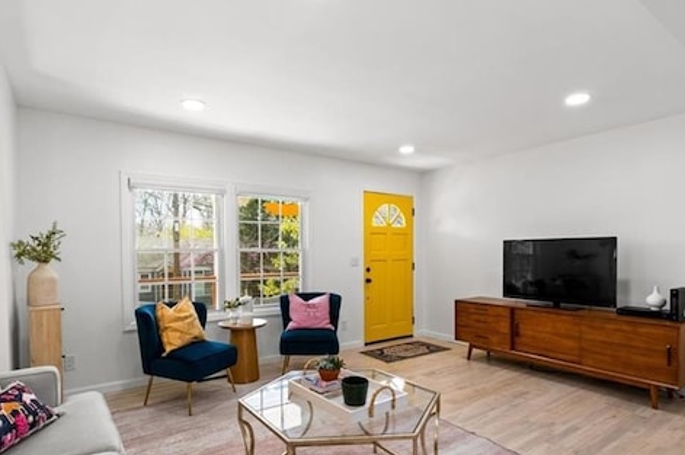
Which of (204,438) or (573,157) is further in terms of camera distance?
(573,157)

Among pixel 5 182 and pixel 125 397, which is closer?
pixel 5 182

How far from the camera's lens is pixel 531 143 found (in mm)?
4610

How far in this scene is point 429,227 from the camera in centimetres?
597

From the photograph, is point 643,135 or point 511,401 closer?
point 511,401

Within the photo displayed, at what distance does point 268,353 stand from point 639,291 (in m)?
3.69

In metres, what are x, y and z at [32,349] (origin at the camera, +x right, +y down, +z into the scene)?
(-2.11, 0.84, 2.70)

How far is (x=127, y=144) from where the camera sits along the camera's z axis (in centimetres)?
381

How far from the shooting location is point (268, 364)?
439 cm

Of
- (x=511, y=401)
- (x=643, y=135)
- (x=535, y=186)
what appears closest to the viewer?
(x=511, y=401)

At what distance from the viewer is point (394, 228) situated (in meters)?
5.75

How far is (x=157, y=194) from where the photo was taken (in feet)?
13.2

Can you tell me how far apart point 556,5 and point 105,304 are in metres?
3.87

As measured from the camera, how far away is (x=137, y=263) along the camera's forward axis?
12.5ft

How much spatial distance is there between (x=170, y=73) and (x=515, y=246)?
3.62 meters

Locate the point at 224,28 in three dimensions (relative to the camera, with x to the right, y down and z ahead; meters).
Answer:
(-0.63, -1.04, 2.26)

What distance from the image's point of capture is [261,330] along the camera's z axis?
446cm

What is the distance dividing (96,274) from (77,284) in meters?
0.17

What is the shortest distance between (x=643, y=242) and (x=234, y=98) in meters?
3.80

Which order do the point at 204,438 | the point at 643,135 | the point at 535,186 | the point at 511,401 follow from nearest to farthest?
the point at 204,438, the point at 511,401, the point at 643,135, the point at 535,186

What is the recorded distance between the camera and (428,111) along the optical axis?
357cm

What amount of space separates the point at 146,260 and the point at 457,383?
10.3ft

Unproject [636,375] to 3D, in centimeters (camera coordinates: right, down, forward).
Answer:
(234, 119, 332)
